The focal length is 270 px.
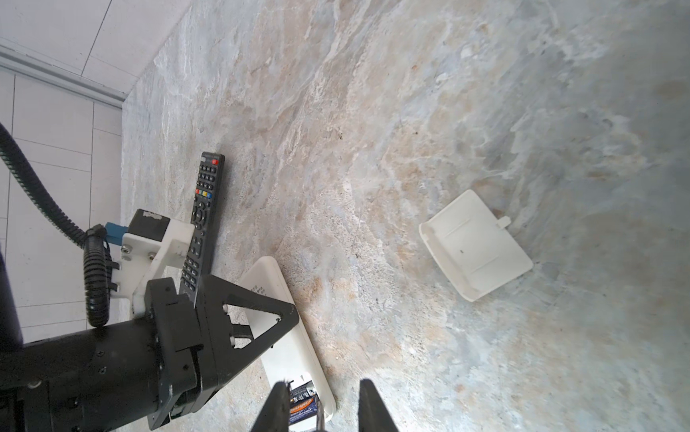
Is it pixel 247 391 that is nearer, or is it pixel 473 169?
pixel 473 169

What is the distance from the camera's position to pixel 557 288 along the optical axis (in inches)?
5.36

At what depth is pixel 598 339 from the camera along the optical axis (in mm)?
127

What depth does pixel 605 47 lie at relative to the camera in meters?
0.141

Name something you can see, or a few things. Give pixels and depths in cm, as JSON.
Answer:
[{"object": "white remote", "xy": [293, 352], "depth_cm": 20.0}]

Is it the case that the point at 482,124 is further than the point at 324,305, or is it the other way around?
the point at 324,305

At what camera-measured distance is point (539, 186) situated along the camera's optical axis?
0.478 feet

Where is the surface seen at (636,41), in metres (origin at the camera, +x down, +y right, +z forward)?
(-0.067, 0.121, 0.135)

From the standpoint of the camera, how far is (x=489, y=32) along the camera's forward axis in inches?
6.64

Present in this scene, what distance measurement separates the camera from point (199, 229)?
0.303 metres

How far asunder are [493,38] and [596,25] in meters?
0.041

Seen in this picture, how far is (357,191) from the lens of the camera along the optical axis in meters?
0.206

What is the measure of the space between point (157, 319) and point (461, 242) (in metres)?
0.175

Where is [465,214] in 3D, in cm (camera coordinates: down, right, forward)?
(0.0, 6.7, 16.1)

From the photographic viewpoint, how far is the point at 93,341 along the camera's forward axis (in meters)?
0.128

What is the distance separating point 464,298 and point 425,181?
0.070m

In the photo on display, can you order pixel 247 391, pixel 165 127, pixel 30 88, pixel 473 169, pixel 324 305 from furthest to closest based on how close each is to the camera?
1. pixel 30 88
2. pixel 165 127
3. pixel 247 391
4. pixel 324 305
5. pixel 473 169

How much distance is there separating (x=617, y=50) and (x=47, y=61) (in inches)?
33.24
